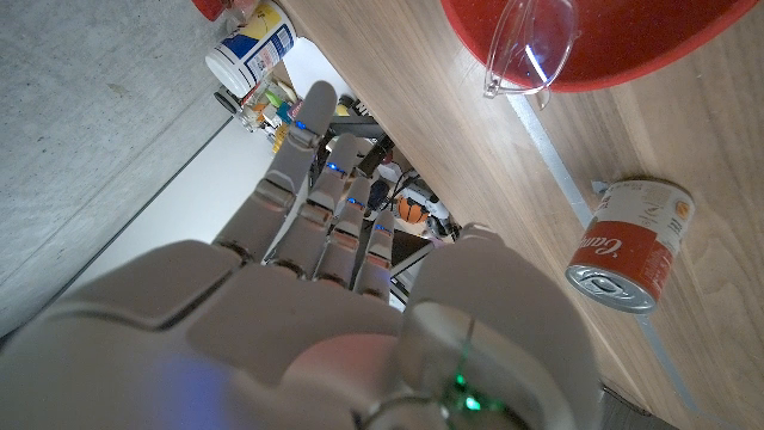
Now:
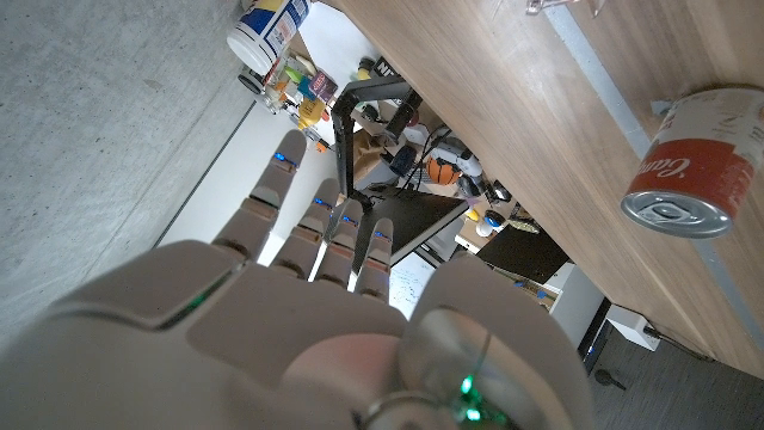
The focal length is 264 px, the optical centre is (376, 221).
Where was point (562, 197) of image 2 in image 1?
[519, 251]
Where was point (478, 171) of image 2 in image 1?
[445, 214]
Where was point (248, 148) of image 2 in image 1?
[219, 162]
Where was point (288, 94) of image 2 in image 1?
[266, 116]
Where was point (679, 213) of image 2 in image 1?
[614, 288]
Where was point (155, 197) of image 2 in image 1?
[104, 204]
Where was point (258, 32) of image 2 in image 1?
[239, 57]
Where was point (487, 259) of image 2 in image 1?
hidden
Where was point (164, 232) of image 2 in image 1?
[108, 242]
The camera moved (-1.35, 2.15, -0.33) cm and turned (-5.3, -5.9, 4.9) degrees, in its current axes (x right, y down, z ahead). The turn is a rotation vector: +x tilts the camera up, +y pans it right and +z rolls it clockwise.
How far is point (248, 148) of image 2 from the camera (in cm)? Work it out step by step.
Match in image 1: (219, 162)
Lens distortion: small
Without the rotation = (219, 162) rotated by (5.3, 5.9, -4.9) degrees = (246, 152)
Parallax in y = 152 − 148 = 4 px, too small to triangulate
Depth ≈ 203.2 cm
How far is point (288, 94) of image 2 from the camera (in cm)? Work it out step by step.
Match in image 1: (266, 116)
Lens distortion: small, but non-square pixels can throw off triangulation
Depth ≈ 117.2 cm
